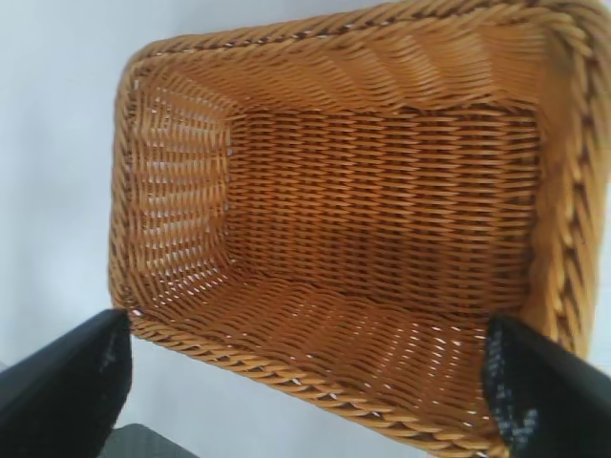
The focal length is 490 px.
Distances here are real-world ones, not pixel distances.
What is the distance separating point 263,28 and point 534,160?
5.95 inches

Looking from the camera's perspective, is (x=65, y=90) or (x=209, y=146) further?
(x=65, y=90)

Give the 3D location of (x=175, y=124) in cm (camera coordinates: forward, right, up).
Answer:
(34.0, -9.2, 6.6)

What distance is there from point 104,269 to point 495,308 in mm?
365

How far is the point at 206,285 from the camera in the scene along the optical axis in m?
0.353

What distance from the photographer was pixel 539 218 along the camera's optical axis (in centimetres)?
22.5

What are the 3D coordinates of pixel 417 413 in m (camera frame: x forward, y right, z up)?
(0.212, 0.046, -0.082)

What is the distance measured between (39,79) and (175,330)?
14.56 inches

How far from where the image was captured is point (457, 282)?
273 mm

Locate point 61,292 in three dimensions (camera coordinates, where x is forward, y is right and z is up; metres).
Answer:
(0.524, -0.259, -0.076)

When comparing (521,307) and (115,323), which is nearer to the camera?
(115,323)

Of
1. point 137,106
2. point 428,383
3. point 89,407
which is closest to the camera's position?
point 89,407

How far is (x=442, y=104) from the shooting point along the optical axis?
0.268 metres

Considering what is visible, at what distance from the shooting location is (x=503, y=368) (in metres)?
0.113

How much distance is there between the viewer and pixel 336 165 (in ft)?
1.037

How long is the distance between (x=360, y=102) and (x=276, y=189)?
0.293ft

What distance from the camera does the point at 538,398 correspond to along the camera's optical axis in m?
0.099

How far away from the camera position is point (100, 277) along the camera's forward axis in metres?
0.482

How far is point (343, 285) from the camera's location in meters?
0.316

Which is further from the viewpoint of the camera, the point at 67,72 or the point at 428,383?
the point at 67,72

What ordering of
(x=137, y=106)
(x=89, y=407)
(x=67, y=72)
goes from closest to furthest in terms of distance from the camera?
1. (x=89, y=407)
2. (x=137, y=106)
3. (x=67, y=72)

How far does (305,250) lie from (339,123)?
0.284ft

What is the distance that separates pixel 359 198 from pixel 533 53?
0.134 metres
